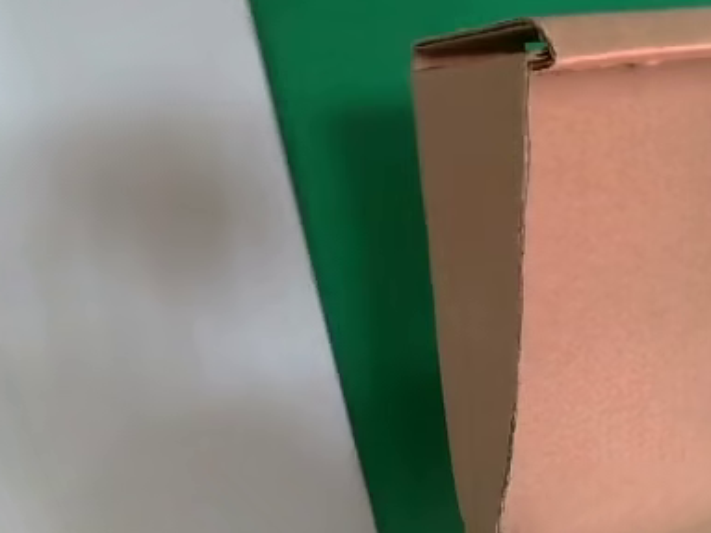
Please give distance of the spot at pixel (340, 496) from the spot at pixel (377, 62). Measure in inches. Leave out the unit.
5.8
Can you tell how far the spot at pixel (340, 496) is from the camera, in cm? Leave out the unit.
23.1
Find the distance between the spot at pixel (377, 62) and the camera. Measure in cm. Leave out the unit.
25.5
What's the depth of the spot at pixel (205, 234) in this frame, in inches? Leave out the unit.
9.1
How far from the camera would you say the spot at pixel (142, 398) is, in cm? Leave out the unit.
21.8
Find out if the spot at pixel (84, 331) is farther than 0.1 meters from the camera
Yes.
